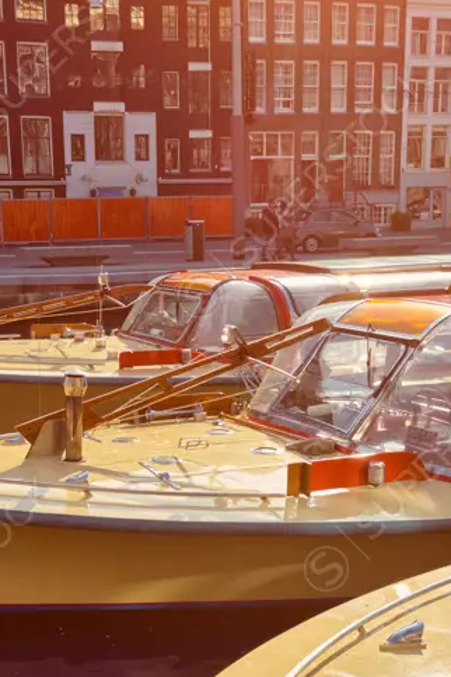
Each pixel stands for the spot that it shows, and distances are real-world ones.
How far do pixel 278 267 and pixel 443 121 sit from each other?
131ft

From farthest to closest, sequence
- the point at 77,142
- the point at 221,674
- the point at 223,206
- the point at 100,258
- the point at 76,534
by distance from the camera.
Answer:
1. the point at 77,142
2. the point at 223,206
3. the point at 100,258
4. the point at 76,534
5. the point at 221,674

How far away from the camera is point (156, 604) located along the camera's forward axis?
7.17 m

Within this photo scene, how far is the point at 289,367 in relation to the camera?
902cm

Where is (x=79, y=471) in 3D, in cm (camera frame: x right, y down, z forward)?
(-109, 99, 780)

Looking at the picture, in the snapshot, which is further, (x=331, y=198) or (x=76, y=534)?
(x=331, y=198)

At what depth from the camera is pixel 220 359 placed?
9188mm

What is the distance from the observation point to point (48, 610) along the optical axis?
24.7 ft

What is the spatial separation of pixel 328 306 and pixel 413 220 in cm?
4091

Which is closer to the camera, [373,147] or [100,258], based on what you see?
[100,258]

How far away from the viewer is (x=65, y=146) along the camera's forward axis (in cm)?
4475

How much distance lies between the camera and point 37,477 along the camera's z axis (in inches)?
302

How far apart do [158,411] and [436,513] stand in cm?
338

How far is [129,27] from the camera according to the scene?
4611 cm

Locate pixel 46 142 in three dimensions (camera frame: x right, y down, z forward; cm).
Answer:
(-733, -795, 4436)

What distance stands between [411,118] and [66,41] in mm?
15878

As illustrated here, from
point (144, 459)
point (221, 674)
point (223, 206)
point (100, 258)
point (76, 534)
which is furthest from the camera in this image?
point (223, 206)

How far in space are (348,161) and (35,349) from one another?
37594 mm

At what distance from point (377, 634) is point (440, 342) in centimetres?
359

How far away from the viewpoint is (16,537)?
710 centimetres

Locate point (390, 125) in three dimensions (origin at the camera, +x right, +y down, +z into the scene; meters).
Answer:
(7.41, -9.50, 49.58)

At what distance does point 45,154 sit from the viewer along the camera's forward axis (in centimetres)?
4440
